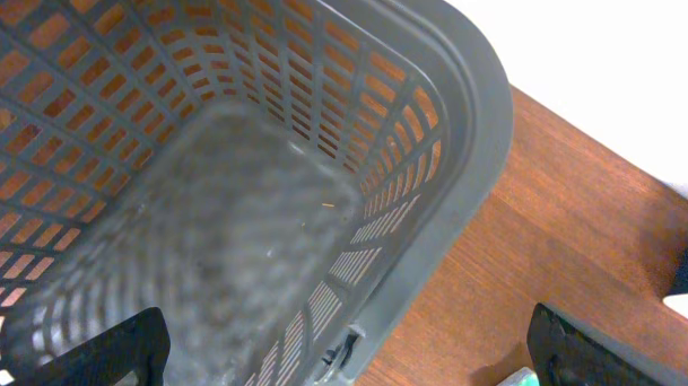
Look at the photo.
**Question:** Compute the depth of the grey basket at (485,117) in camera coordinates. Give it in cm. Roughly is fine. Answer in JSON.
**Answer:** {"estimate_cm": 15}

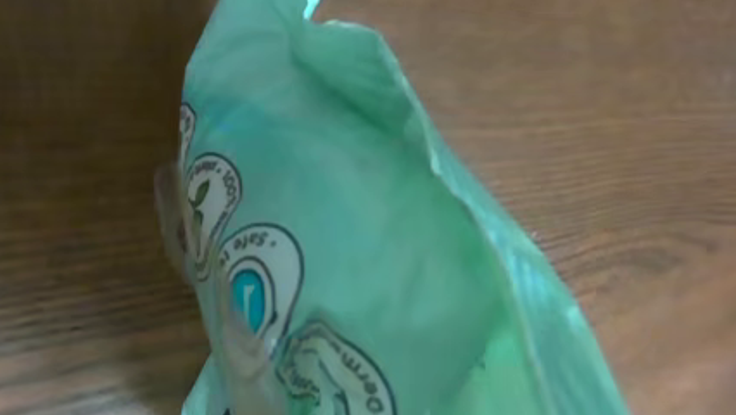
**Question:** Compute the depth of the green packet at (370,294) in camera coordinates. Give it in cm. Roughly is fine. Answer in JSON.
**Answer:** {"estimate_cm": 6}

